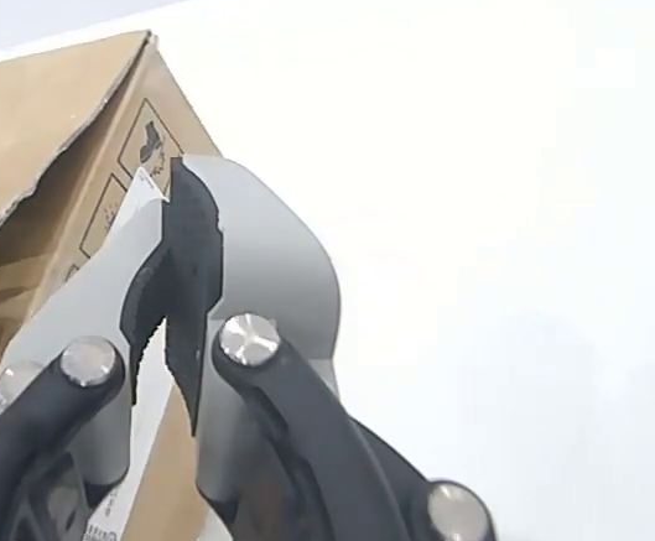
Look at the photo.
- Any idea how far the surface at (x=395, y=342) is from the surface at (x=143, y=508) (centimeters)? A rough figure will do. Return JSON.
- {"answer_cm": 14}
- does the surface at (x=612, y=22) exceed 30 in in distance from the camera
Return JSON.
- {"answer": false}
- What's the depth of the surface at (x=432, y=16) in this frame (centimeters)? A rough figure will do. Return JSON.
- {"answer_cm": 42}
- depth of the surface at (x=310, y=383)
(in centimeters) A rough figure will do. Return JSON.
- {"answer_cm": 8}
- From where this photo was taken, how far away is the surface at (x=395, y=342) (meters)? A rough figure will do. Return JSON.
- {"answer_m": 0.31}
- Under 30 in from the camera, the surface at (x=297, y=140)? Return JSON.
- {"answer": true}
